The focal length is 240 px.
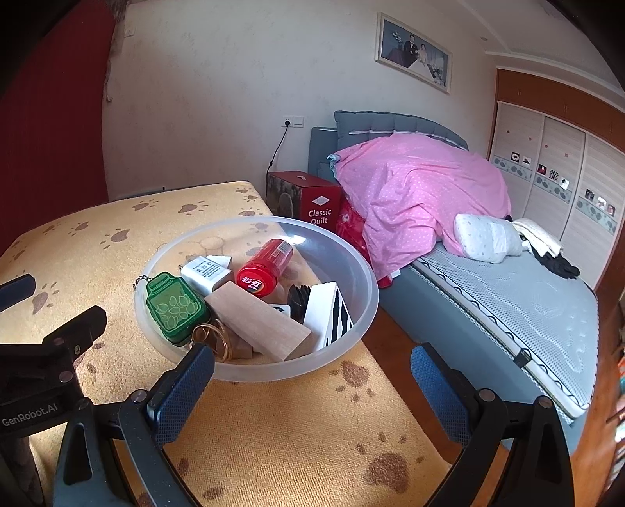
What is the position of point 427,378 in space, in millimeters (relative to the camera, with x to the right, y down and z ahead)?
(48, 44, 88)

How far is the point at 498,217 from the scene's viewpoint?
133.7cm

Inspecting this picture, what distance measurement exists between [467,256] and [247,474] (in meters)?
1.25

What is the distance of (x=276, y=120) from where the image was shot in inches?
57.99

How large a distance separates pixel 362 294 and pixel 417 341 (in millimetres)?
1022

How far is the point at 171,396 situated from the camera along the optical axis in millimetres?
65

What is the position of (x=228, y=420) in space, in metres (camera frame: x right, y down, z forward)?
(-0.057, 0.096, 0.132)

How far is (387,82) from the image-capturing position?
155.6 cm

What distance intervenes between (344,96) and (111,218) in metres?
1.89

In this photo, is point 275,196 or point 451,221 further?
point 275,196

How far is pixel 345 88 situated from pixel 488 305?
5.992ft

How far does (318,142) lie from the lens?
1.63 meters

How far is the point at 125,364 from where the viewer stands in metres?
0.14

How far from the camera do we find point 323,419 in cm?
14.2

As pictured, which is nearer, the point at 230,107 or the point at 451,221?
the point at 451,221

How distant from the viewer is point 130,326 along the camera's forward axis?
6.97 inches

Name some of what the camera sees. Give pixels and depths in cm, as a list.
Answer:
- red cylindrical container (266, 267): 20.5 cm
- wooden block (260, 326): 16.2 cm
- pink quilt (422, 191): 97.7 cm
- white plug adapter (205, 271): 19.8 cm
- bed (508, 296): 81.8 cm
- green bottle-shaped keychain (176, 308): 16.5 cm

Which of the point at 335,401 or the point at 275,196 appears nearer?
the point at 335,401
